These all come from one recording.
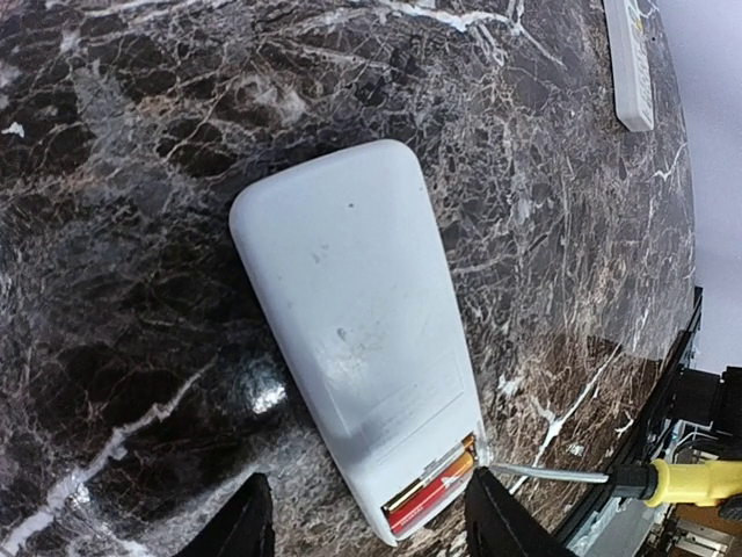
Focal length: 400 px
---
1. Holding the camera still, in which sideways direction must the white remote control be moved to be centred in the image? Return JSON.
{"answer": "left"}
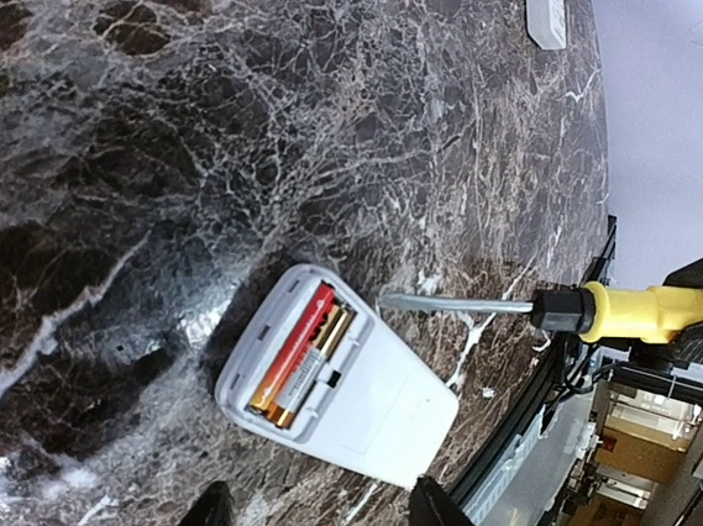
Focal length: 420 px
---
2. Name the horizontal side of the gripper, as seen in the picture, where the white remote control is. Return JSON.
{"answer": "right"}
